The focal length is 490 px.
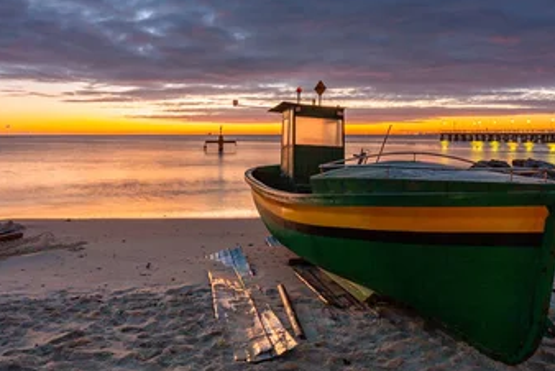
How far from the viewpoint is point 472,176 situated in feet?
19.9

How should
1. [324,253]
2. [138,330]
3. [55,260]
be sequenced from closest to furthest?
1. [138,330]
2. [324,253]
3. [55,260]

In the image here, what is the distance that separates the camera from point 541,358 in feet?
17.7

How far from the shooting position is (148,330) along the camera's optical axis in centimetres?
626

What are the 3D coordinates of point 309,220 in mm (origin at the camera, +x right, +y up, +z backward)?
(486, -520, -7502)

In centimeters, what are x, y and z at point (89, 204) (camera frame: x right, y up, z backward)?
(-885, -84, -2316)

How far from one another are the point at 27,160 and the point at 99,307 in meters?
61.4

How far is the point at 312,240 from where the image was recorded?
764 cm

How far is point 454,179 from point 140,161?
184ft

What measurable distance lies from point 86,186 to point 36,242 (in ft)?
66.5

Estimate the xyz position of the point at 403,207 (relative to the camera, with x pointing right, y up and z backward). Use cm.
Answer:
(140, -24, -549)

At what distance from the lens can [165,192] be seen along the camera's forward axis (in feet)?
92.6

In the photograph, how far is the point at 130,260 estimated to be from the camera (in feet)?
33.7

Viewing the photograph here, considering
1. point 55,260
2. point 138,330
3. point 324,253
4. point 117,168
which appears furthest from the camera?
point 117,168

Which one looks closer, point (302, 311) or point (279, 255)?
point (302, 311)

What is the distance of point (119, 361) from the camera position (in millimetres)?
5377

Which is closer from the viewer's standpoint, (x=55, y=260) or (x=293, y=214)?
(x=293, y=214)

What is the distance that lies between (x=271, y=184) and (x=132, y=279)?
545 cm

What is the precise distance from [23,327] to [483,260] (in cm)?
553

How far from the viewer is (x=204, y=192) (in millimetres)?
28206

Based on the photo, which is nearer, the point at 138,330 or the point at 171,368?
the point at 171,368

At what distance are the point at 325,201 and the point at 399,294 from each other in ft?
5.14

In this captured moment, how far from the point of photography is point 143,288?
8200mm
